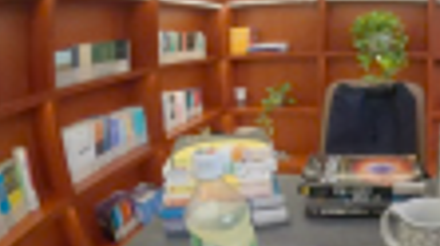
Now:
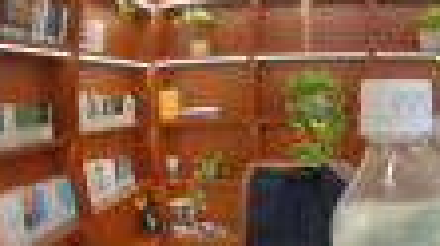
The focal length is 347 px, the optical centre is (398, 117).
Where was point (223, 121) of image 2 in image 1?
[293, 54]
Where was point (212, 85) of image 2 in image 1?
[282, 23]
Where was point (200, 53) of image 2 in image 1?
out of view
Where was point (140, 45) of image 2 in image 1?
out of view
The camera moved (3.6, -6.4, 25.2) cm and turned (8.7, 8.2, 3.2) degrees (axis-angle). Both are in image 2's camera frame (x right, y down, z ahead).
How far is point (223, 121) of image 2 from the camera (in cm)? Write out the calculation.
Same point in image 1: (293, 54)
Lens distortion: too large to triangulate
Depth by eye ≈ 220.6 cm
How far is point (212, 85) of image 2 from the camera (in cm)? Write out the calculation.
Same point in image 1: (282, 23)
Lens distortion: too large to triangulate
Depth by eye ≈ 226.6 cm
